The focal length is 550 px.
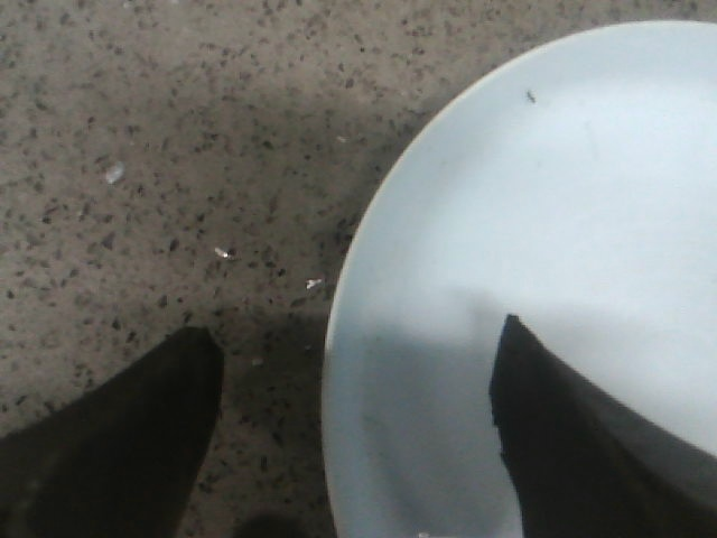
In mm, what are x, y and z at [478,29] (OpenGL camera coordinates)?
(35, 62, -160)

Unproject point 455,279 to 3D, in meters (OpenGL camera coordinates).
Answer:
(0.025, -0.009, -0.144)

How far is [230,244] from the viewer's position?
0.14m

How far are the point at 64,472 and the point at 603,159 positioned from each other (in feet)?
0.47

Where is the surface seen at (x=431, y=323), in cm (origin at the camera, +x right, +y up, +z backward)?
(1.9, -2.0, -14.1)

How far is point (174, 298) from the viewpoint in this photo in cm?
13.9

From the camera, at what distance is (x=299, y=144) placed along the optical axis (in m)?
0.15

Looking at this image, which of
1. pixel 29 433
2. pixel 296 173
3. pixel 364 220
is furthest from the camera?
pixel 296 173

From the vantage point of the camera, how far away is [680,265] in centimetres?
15.2

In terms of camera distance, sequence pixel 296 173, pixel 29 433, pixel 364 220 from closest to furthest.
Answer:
1. pixel 29 433
2. pixel 364 220
3. pixel 296 173

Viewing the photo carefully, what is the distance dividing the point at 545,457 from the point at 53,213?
127 mm

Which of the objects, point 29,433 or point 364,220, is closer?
point 29,433

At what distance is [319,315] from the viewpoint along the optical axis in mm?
142

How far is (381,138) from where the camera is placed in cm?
15.2

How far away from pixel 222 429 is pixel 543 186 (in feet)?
0.34

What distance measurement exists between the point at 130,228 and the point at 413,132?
8.0 centimetres

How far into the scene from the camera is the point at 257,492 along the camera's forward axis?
0.13 metres

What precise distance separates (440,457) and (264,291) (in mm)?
61

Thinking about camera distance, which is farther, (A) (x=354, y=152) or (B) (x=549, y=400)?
(A) (x=354, y=152)

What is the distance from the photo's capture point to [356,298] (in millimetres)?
125

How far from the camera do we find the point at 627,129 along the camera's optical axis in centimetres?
15.1

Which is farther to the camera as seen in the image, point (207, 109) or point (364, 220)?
point (207, 109)

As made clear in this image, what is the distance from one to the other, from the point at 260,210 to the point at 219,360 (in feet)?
0.14
